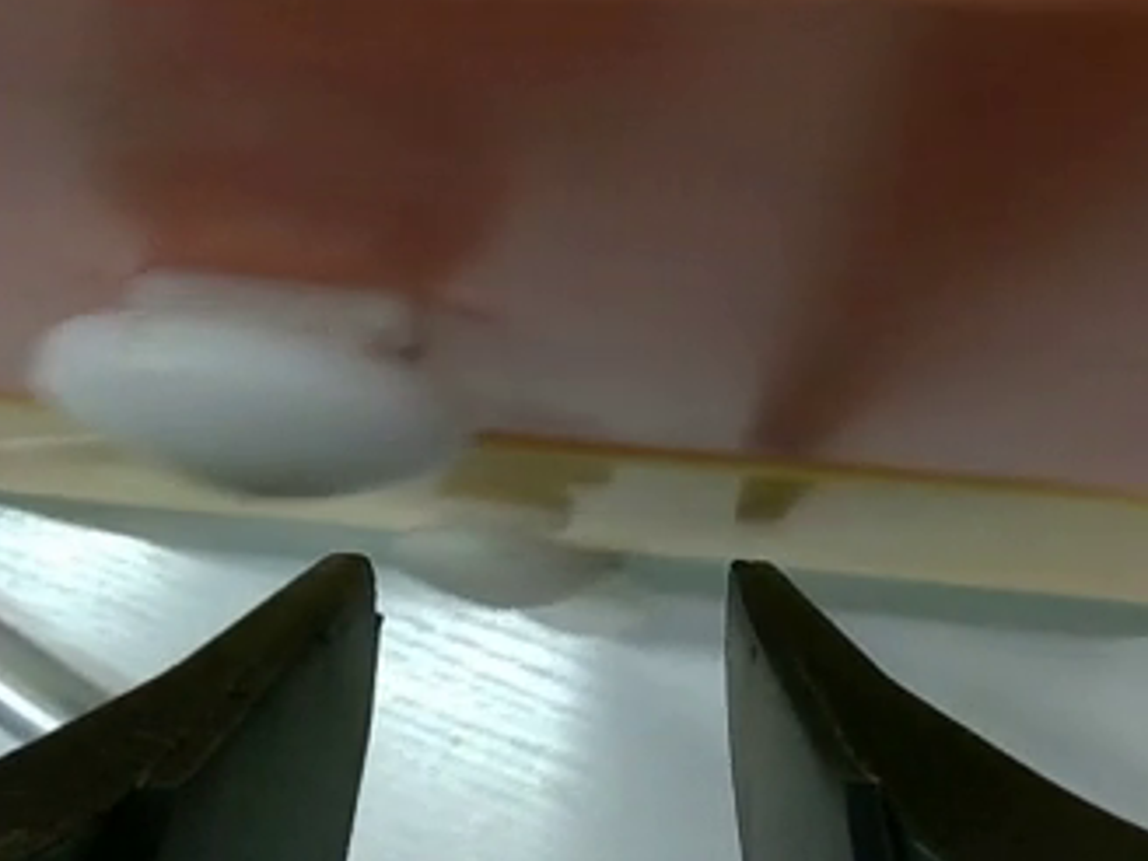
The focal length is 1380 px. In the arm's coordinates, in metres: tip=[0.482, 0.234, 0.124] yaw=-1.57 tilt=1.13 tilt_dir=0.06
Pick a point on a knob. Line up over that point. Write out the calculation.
Knob: pixel (236, 386)
Where the gripper would land: (543, 593)
Error right in the picture ~ -0.001 m
Error up in the picture ~ -0.001 m
Picture right, in the arm's axes = (cos(yaw), sin(yaw)) = (cos(-1.57), sin(-1.57)) = (0.001, -1.000)
Picture up, in the arm's axes = (-sin(yaw), cos(yaw)) = (1.000, 0.001)
Move = error right * picture right + error up * picture up = -0.001 * (0.001, -1.000) + (-0.001) * (1.000, 0.001) = (-0.001, 0.001) m
New position = tip + move = (0.482, 0.234) + (-0.001, 0.001) = (0.481, 0.235) m
Length of the move = sqrt((-0.001)**2 + 0.001**2) = 0.001 m
Lined up before the move (within 0.02 m)? 0.001 < 0.02, so yes
